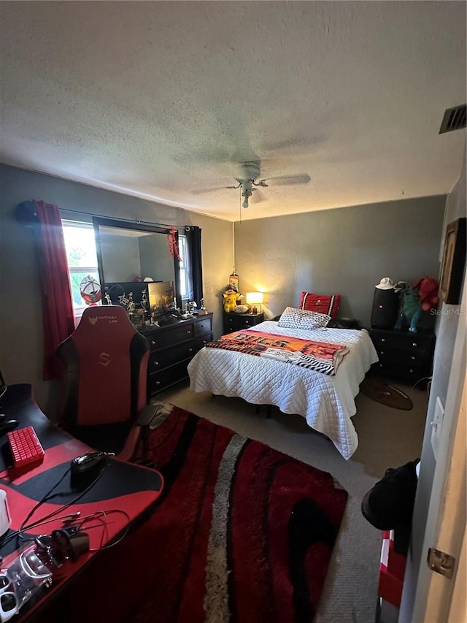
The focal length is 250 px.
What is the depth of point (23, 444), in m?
1.118
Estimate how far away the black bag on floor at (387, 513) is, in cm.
91.7
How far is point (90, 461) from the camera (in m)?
1.006
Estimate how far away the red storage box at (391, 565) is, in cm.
91.5
